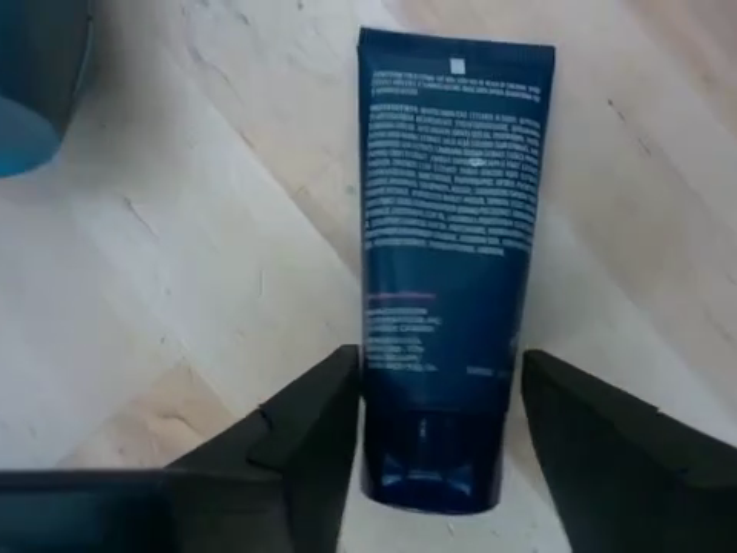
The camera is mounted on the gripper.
Determine the distance from point [68, 226] to point [169, 131]. In centimetres, please. Round it. Answer: 3 centimetres
Determine the distance from point [714, 234] to point [290, 521]. In centimetres, please. Round it. Answer: 11 centimetres
Determine the distance from point [11, 232] to point [665, 243]. In centimetres, please. Round it. Answer: 15 centimetres
Quick one: depth of point [665, 243] in centimetres? Round it. Answer: 11 centimetres
Can you tell how far point [117, 394] is from the camera in centimetres? Round it. Answer: 12 centimetres
Which is nearest the camera out of point [290, 521] and point [169, 131]? Answer: Point [290, 521]
Could you estimate how far point [11, 232] is from the camera in centimetres? Round it. Answer: 12 centimetres
